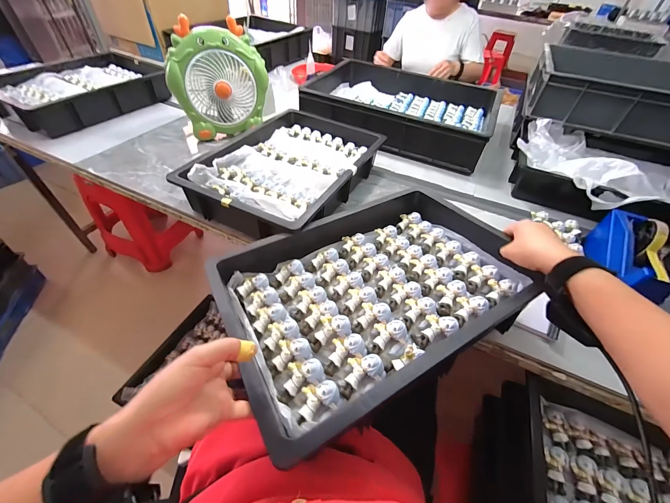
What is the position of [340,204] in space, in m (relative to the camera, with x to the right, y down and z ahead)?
(0.014, -0.112, 0.675)

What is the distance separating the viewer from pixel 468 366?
0.81 metres

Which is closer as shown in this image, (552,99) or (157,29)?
(552,99)

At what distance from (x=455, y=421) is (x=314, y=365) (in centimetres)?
65.3

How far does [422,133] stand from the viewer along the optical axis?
809 millimetres

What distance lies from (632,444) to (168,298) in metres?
2.19

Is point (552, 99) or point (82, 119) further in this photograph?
point (82, 119)

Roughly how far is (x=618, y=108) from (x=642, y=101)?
4.2 cm

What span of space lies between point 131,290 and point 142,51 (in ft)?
4.45

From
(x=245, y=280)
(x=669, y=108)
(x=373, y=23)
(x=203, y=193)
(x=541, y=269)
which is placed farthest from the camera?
(x=373, y=23)

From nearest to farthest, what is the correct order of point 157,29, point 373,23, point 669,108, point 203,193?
point 203,193 < point 669,108 < point 157,29 < point 373,23

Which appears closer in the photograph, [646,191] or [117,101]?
[646,191]

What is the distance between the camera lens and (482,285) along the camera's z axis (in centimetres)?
46.6

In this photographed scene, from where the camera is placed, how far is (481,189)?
777 millimetres

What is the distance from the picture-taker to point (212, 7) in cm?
140.3

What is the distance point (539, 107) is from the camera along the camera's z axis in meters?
0.76

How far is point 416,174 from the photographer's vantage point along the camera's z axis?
811 millimetres

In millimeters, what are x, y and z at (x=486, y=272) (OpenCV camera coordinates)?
(245, 33, 462)

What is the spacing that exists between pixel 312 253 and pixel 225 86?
0.59m

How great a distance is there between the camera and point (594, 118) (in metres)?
0.74

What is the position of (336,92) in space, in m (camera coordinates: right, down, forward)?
(0.006, -0.590, 1.065)

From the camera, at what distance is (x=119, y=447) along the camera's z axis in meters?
0.20

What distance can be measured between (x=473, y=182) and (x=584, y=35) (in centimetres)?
161.5
